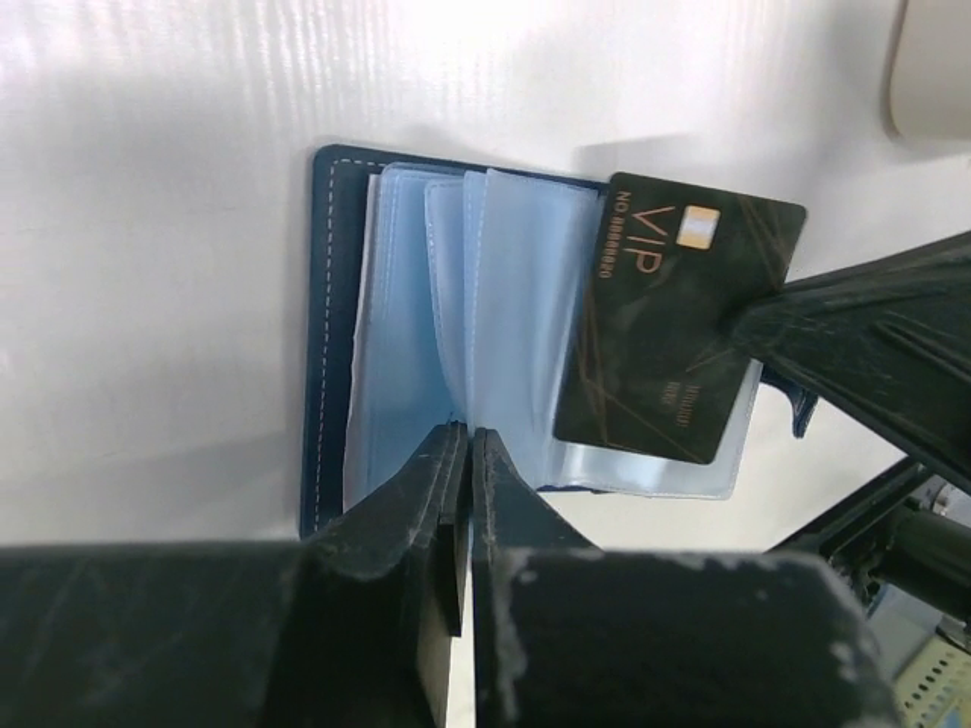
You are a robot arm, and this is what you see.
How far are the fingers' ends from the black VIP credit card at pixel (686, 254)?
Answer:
Around 7.9 centimetres
